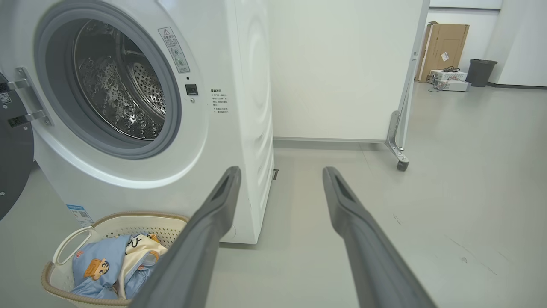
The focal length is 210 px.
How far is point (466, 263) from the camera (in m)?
0.561
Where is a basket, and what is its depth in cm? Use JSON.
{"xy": [130, 223], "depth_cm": 57.7}
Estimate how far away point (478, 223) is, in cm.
67.8
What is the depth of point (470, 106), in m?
1.731
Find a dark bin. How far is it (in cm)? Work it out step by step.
Pixel: (481, 66)
Opposite edges: (478, 86), (484, 60)
Span in pixels = √((484 - 478)² + (86 - 60)²) = 27 px
Physical span ≈ 27.5 cm
Depth = focal length × physical span / span in pixels = 210 × 27.5 / 27 = 213.9 cm
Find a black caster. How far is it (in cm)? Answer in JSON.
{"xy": [401, 165], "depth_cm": 94.5}
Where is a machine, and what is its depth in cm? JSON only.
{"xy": [135, 76], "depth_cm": 73.6}
